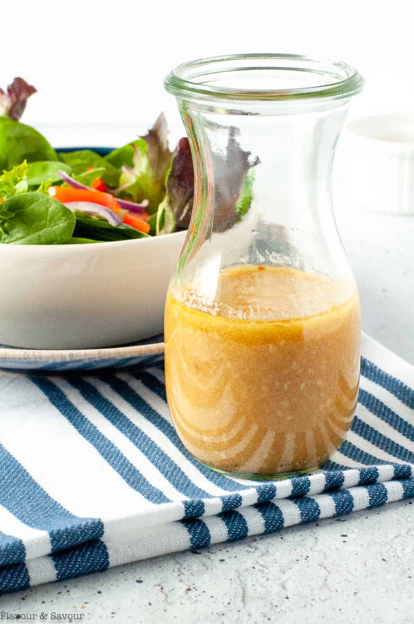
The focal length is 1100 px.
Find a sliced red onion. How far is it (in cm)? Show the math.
Pixel: (119, 201)
Edge pixels: (57, 174), (145, 210)
Size in the image = sqrt((145 - 57)^2 + (210 - 174)^2) = 95 px
True size: about 4.5 cm
Depth = focal length * true size / size in the image = 1100 * 4.5 / 95 = 52.1 cm
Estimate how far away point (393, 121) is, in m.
0.72
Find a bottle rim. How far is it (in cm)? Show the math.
Pixel: (254, 68)
Edge pixels: (164, 79), (362, 77)
Size in the image = sqrt((362 - 164)^2 + (79 - 77)^2) = 198 px
True size: about 6.7 cm
Depth = focal length * true size / size in the image = 1100 * 6.7 / 198 = 37.2 cm
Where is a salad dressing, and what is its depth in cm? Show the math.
Pixel: (264, 368)
Edge pixels: (228, 471), (297, 271)
Size in the image = sqrt((297 - 228)^2 + (471 - 271)^2) = 212 px
True size: about 7.1 cm
Depth = focal length * true size / size in the image = 1100 * 7.1 / 212 = 36.8 cm
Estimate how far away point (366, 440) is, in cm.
40.9
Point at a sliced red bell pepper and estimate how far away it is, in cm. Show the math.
Pixel: (84, 197)
Edge pixels: (47, 190), (117, 202)
Size in the image = sqrt((117 - 47)^2 + (202 - 190)^2) = 71 px
True size: about 3.2 cm
Depth = focal length * true size / size in the image = 1100 * 3.2 / 71 = 49.6 cm
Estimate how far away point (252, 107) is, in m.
0.34
